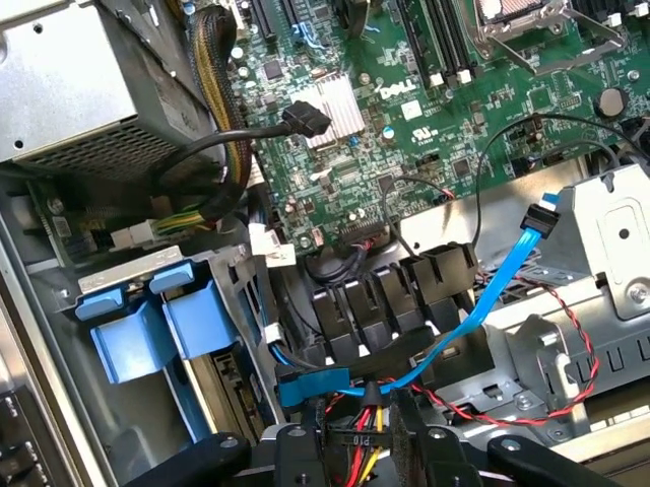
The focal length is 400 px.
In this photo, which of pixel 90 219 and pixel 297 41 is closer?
pixel 90 219

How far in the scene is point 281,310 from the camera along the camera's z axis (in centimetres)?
27.7

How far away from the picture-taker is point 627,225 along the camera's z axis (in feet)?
0.749

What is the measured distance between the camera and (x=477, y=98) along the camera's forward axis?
0.989 ft

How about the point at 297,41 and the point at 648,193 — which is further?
the point at 297,41

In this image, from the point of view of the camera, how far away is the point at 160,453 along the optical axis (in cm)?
20.7

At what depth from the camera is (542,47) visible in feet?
0.986

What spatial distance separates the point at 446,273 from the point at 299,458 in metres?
0.170

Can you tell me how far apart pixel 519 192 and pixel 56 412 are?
12.96 inches

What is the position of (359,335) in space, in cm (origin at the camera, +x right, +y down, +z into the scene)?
(2.1, 5.2, 23.9)

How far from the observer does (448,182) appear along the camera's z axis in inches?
12.05

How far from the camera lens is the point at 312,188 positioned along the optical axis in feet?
0.990

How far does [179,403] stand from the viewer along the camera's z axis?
194 millimetres

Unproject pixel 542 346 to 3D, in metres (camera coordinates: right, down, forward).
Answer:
(0.104, 0.047, 0.189)

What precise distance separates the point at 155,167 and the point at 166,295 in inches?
3.45

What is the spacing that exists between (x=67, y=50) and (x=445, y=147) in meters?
0.244

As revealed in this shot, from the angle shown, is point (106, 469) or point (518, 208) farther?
point (518, 208)

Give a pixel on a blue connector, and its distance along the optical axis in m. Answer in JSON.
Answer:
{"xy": [314, 388], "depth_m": 0.169}

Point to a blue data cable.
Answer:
[478, 314]
